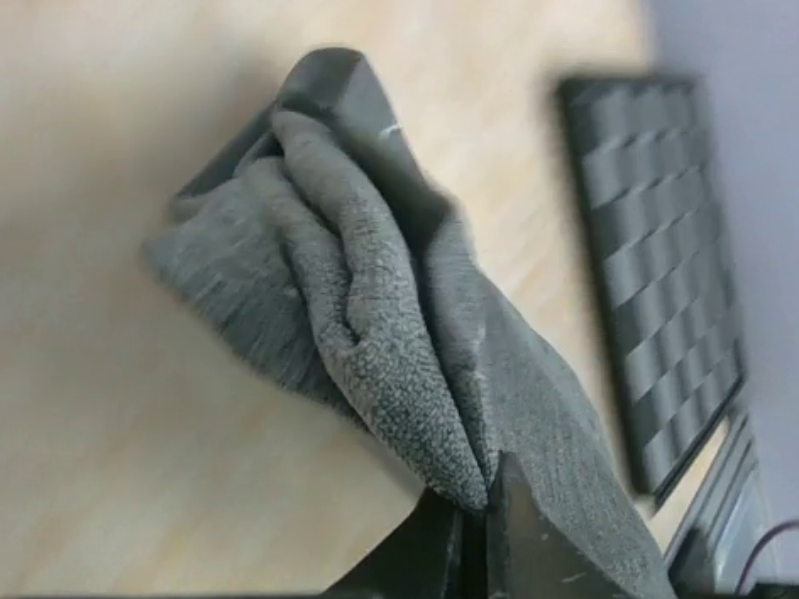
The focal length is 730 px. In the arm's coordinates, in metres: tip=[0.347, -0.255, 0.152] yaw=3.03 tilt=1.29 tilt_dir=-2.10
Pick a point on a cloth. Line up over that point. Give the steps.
Cloth: pixel (317, 258)
Where the gripper would land: (120, 486)
Gap right in the picture ≈ -0.030 m (measured parallel to the ground, though from here the point appears right of the landing spot)
Gap up in the picture ≈ 0.041 m
Picture right, in the arm's axes = (cos(yaw), sin(yaw)) = (cos(3.03), sin(3.03)) = (-0.994, 0.111)
Picture up, in the arm's axes = (-sin(yaw), cos(yaw)) = (-0.111, -0.994)
Move = gap right × picture right + gap up × picture up = -0.030 × (-0.994, 0.111) + 0.041 × (-0.111, -0.994) = (0.025, -0.044) m
Goal = tip + move = (0.347, -0.255) + (0.025, -0.044) = (0.372, -0.299) m
Length of the move = √(0.025² + (-0.044)²) = 0.051 m
Already lined up (within 0.02 m)? 0.051 ≥ 0.02, so no
